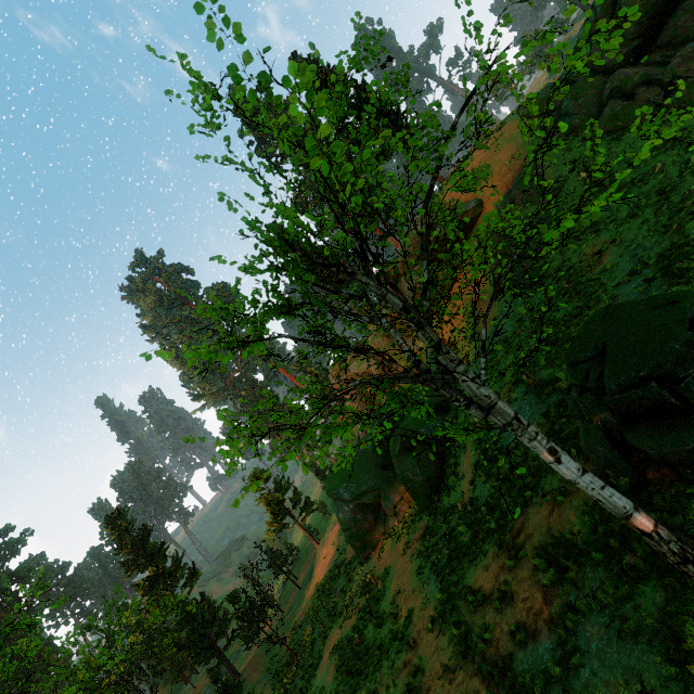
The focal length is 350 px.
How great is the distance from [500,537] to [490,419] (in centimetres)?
669

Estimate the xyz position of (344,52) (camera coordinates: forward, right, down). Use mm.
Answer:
(4898, -38, -4156)

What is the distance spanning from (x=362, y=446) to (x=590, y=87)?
2030cm

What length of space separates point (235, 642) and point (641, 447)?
211ft

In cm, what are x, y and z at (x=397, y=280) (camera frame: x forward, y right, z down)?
(2778, 404, -534)

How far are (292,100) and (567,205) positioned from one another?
1738 centimetres

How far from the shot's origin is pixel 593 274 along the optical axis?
1350cm

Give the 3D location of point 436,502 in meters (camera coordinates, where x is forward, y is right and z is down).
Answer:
(17.52, 4.52, 7.85)

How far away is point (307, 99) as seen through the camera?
2.93m

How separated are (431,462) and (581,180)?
15.1 m

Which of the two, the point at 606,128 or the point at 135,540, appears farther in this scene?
the point at 135,540

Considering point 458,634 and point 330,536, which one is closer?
point 458,634

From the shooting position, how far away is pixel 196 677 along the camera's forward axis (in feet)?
174

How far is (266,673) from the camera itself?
2791cm

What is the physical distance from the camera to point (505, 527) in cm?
1045

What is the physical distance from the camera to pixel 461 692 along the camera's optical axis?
8.57 m

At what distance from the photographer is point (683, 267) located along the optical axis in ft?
32.4

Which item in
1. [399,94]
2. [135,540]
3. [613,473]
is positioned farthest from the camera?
[135,540]

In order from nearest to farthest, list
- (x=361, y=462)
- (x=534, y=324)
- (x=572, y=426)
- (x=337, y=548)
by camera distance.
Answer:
(x=572, y=426) → (x=534, y=324) → (x=361, y=462) → (x=337, y=548)

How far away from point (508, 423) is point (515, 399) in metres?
7.95

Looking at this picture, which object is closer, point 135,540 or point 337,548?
point 337,548

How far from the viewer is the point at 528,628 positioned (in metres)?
7.97

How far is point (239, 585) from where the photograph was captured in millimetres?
69562
